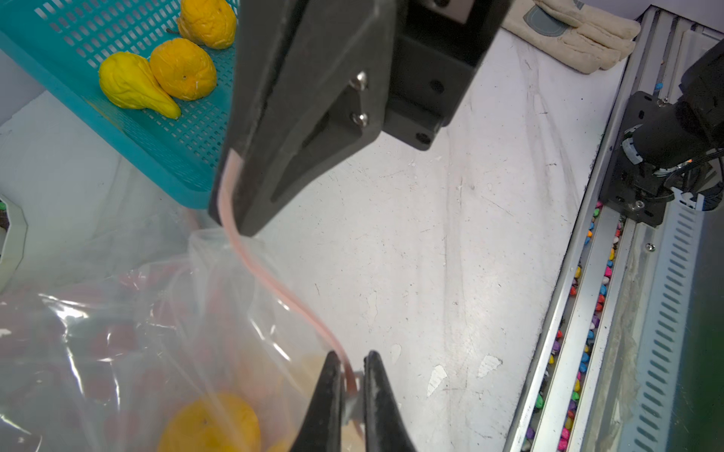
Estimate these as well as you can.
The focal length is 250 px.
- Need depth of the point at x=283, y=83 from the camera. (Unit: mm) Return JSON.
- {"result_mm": 75}
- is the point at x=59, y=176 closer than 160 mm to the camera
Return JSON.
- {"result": false}
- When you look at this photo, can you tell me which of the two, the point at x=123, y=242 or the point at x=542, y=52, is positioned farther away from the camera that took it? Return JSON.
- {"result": "point at x=542, y=52"}
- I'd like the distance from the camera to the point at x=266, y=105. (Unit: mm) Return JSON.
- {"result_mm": 79}
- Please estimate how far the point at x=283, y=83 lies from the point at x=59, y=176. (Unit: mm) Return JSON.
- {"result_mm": 431}
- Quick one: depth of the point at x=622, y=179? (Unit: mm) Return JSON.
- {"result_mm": 334}
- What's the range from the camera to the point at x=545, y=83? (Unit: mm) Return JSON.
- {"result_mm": 393}
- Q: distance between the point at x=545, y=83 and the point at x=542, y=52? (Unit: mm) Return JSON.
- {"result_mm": 62}
